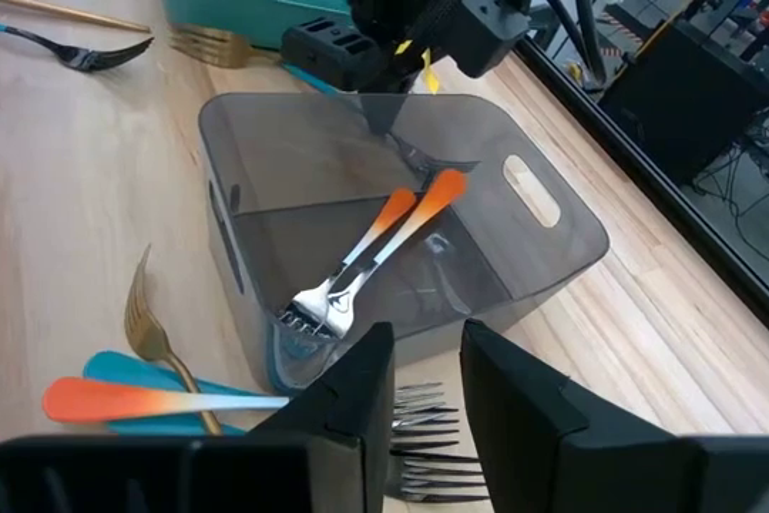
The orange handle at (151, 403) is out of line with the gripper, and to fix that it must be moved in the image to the right.
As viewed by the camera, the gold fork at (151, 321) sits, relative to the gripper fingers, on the left.
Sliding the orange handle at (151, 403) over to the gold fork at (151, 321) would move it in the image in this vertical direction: up.
